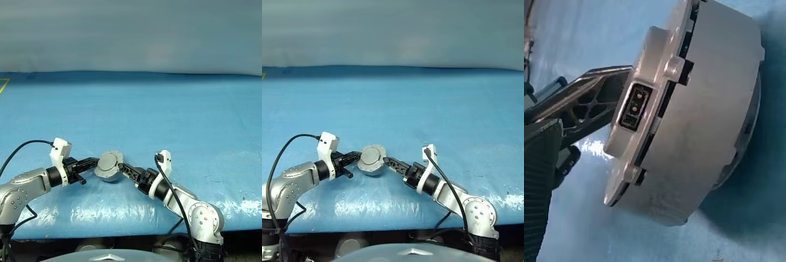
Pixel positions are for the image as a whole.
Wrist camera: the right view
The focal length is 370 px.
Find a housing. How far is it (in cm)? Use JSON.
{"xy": [709, 118], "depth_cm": 11.5}
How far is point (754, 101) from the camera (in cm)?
12.4
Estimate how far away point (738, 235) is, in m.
0.143
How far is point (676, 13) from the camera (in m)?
0.133
